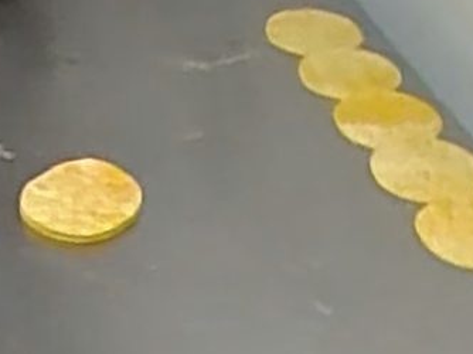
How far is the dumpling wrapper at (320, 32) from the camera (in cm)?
102.3
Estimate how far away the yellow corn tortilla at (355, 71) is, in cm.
97.4
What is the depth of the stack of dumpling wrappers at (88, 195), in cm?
81.4
